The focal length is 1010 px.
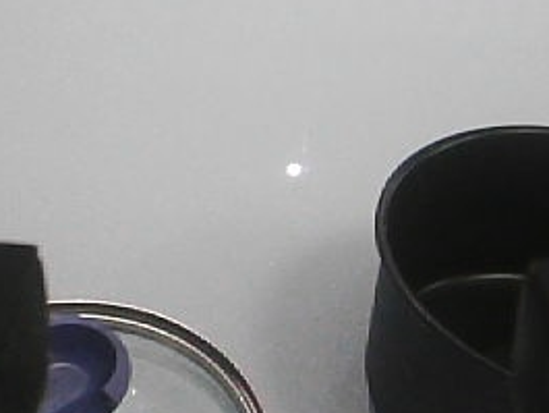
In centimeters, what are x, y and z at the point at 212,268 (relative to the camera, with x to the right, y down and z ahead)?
(-3.0, 3.0, 50.4)

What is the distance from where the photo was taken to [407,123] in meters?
0.620

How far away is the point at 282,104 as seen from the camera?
626 mm

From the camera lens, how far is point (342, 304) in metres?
0.490

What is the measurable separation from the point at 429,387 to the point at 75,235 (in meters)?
0.216

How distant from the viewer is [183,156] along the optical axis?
57.6 centimetres

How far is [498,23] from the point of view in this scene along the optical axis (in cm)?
73.6

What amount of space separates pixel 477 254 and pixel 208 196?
0.481 feet

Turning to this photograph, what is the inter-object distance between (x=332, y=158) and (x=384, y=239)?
0.659ft

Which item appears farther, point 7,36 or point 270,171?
point 7,36

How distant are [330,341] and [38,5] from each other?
36.3cm

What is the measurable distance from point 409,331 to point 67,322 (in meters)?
0.128

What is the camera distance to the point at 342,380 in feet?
1.487

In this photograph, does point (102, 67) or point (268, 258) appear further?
point (102, 67)

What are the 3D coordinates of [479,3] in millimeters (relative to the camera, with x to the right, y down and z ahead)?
(157, -154, 761)

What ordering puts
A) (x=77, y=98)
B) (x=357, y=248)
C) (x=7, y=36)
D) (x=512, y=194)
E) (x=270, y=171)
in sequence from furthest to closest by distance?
(x=7, y=36) → (x=77, y=98) → (x=270, y=171) → (x=357, y=248) → (x=512, y=194)

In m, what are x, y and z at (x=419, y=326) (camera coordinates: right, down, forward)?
(0.051, 0.042, 0.365)

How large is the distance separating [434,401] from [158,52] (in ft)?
1.177

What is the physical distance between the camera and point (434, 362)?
36.5 cm

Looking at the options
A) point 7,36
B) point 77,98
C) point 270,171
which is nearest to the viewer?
point 270,171

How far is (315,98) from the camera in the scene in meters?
0.636

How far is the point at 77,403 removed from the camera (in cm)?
37.4

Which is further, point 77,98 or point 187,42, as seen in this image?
point 187,42
